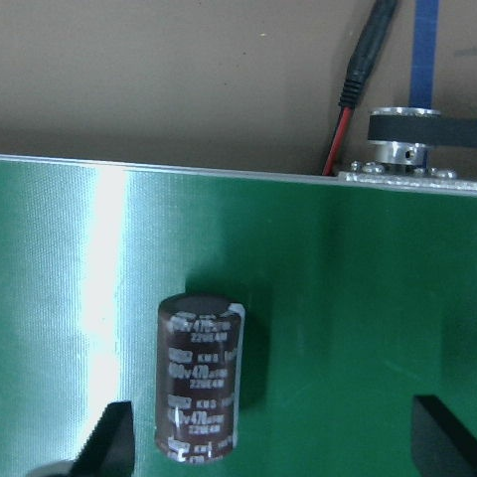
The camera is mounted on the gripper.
Q1. Up or down in the image to point at the capacitor?
A1. up

Q2. does the gripper need to shift right to line up with the capacitor
Yes or no?
A2. no

